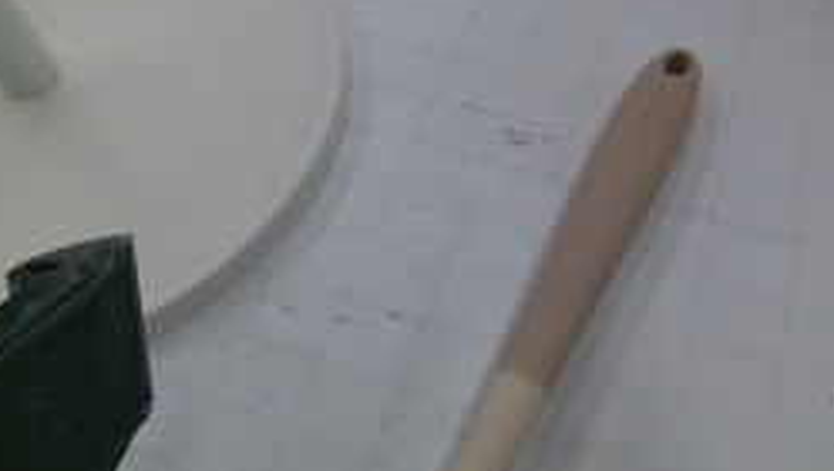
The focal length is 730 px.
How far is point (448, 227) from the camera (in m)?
0.222
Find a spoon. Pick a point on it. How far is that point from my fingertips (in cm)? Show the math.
Where the fingertips would meet: pixel (482, 273), depth ≈ 11.4 cm
Spoon: pixel (573, 277), depth ≈ 19.7 cm
Ahead = object depth − fingertip depth = 19.7 − 11.4 = 8.3 cm
Right of the fingertips ≈ 3.1 cm
Down from the fingertips ≈ 0.7 cm
Distance = √(ahead² + right² + down²) = √(8.3² + 3.1² + 0.7²) = 8.9 cm
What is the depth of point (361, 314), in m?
0.208
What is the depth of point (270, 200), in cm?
21.7
